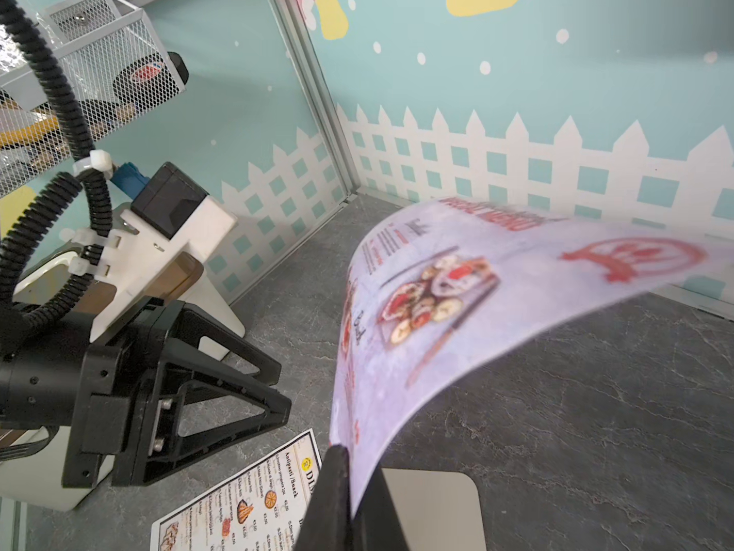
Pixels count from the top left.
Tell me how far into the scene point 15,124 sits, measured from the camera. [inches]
12.7 inches
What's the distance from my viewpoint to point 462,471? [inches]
13.2 inches
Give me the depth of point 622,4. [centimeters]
30.5 centimeters
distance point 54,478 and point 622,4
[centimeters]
74.5 centimeters
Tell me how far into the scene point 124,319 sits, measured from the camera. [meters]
0.175 meters
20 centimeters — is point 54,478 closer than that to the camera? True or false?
False
